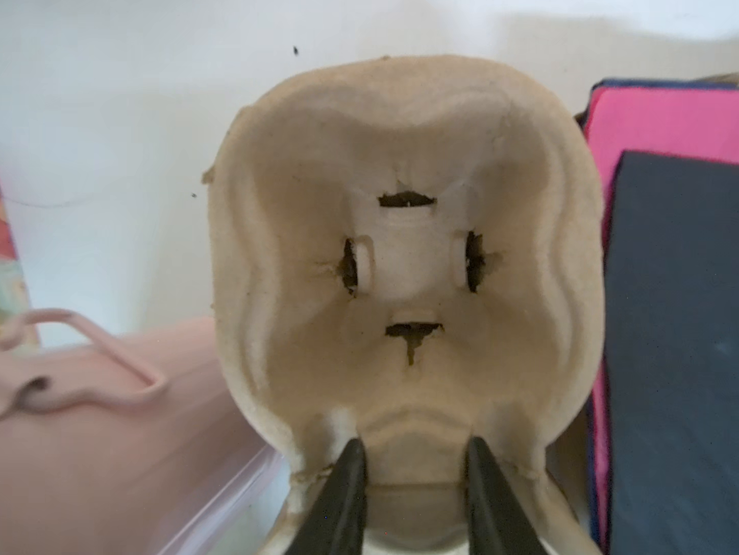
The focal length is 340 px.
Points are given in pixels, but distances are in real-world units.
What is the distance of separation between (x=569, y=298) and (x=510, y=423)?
0.04m

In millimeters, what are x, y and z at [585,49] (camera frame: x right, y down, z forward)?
(106, -105, 151)

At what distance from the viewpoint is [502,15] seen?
0.523 ft

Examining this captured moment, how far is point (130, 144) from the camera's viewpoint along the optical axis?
0.20 meters

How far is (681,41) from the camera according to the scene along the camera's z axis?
5.57 inches

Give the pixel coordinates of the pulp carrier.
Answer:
[407,122]

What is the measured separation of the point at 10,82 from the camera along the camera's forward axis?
214 millimetres

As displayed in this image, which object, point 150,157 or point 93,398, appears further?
point 150,157

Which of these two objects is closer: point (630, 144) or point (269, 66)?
point (630, 144)

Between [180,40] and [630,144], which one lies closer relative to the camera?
[630,144]

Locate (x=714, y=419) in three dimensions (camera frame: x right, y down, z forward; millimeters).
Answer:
(103, 40, 91)

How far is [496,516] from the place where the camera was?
0.214 ft

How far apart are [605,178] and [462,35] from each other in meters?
0.11

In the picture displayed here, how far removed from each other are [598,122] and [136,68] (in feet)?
0.75

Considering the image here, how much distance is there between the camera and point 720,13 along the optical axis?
0.452ft

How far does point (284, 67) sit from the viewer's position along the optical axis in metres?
0.18

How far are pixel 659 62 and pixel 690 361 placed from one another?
0.453ft

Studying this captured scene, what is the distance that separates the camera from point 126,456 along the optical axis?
0.10 meters
